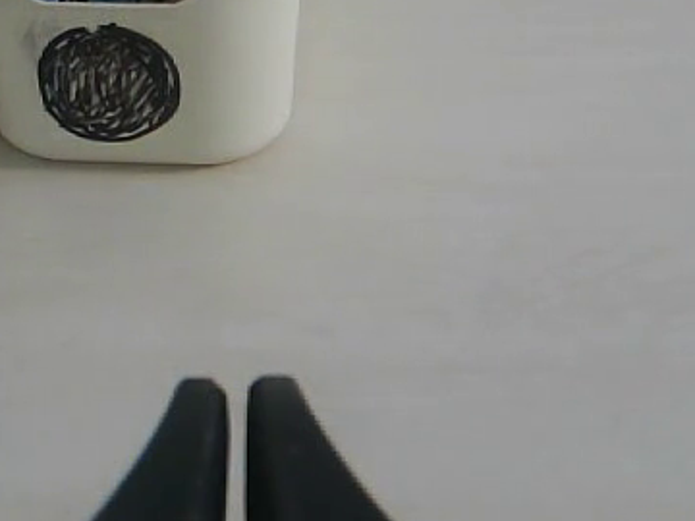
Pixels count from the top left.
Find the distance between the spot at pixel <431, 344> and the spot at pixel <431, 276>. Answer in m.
0.042 m.

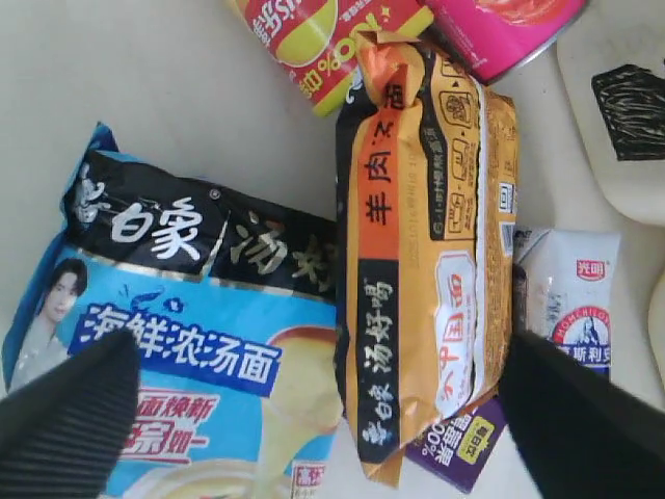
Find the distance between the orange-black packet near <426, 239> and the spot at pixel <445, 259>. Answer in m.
0.015 m.

